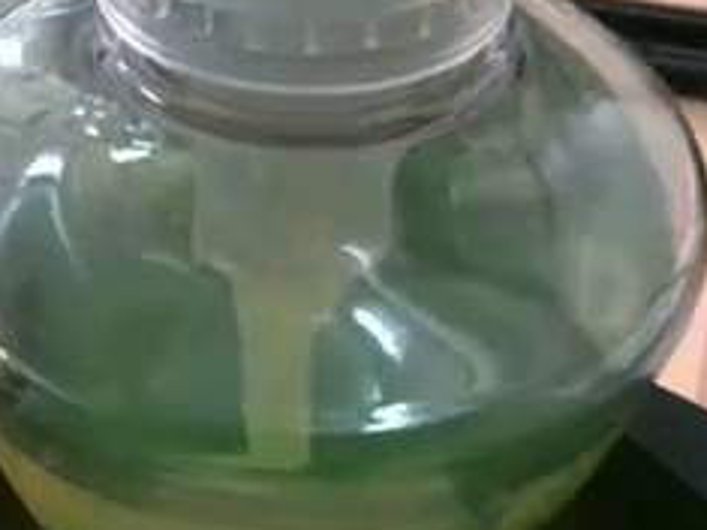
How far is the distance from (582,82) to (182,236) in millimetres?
35

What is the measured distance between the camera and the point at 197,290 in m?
0.071

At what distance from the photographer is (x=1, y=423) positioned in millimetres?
70

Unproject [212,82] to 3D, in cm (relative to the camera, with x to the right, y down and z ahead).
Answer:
(-1.0, -1.3, 6.9)

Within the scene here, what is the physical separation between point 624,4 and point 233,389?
60.1cm

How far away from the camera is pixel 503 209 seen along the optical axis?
0.075m

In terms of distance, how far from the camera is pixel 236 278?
0.071 m

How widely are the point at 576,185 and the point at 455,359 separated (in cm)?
1.7

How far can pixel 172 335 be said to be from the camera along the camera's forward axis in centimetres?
7.0

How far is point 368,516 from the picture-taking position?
0.237 feet

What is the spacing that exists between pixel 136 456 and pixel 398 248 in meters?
0.024

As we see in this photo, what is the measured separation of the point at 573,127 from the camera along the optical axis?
7.9 cm

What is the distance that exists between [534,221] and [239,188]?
0.072 feet

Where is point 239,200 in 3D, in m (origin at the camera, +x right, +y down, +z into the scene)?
(-0.009, -0.005, 0.071)

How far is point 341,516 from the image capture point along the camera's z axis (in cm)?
7.2

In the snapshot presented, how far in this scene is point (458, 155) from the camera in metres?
0.075

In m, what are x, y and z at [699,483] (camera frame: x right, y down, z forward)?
(0.024, 0.015, 0.074)
